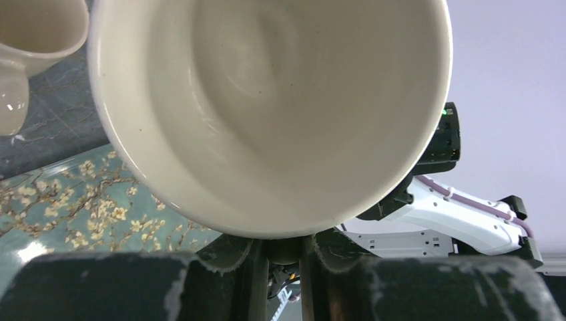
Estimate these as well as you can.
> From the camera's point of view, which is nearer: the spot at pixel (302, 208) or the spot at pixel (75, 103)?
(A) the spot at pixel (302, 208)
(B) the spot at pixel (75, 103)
A
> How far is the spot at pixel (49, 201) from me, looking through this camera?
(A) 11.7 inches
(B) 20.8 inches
A
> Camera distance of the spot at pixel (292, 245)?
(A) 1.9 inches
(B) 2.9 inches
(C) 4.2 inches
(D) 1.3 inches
C
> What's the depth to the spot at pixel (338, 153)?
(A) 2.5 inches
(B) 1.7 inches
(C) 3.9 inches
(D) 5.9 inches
C
